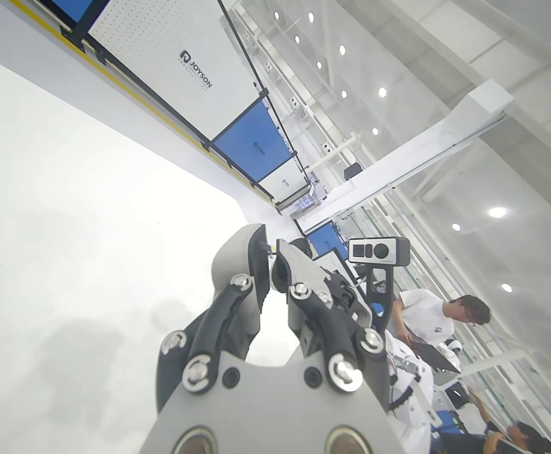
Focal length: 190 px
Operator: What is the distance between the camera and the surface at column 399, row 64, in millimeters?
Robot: Roughly 3052 mm.
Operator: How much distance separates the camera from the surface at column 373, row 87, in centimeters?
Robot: Roughly 364.8 cm.
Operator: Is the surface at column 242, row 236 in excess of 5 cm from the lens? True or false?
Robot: True.
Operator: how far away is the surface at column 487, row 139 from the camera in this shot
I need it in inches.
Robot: Roughly 101.0 in.
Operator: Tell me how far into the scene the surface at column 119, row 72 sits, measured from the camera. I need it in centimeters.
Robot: Roughly 138.0 cm.
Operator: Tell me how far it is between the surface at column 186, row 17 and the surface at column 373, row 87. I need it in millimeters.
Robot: Roughly 3762 mm.
